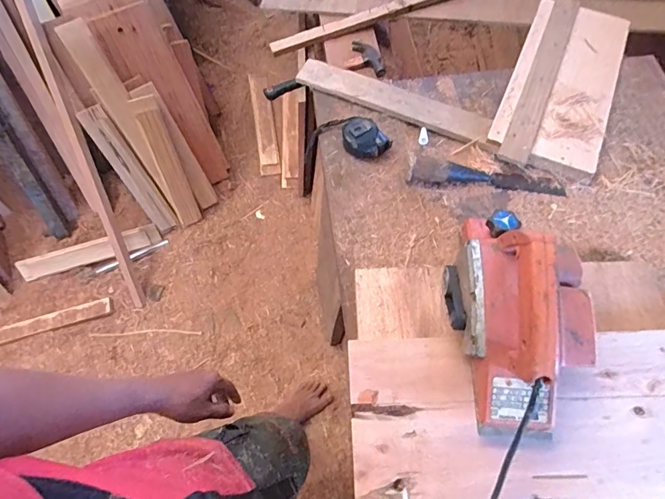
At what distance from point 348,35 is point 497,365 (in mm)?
955

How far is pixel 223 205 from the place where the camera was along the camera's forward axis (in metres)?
1.768

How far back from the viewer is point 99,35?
1377mm

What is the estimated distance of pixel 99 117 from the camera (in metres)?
1.452

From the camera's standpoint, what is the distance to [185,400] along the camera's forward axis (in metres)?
0.588

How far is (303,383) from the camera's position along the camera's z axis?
4.774ft

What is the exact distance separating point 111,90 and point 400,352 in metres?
1.341

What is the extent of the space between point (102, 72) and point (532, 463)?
60.18 inches

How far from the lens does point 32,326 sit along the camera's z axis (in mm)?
1594

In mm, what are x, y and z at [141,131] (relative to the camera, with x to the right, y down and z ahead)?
(-638, -397, 1489)

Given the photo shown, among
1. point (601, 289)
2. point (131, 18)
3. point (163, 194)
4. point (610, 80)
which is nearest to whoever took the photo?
point (601, 289)

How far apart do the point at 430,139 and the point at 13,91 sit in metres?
1.533

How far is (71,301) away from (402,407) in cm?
158.0

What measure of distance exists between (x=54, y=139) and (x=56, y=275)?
1.669 ft

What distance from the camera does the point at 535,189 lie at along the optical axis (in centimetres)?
69.5

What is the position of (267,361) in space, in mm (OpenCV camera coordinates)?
(-220, 380, 1502)

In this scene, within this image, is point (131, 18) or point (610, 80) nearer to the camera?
point (610, 80)

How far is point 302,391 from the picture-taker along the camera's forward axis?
1.440m

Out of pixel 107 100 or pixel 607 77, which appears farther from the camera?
pixel 107 100

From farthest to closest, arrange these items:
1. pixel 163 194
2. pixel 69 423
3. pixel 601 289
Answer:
pixel 163 194 > pixel 601 289 > pixel 69 423

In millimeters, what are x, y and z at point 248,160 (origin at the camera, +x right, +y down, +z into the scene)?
(-358, -377, 1885)

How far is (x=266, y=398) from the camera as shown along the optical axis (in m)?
1.463

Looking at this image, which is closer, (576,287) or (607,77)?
(576,287)
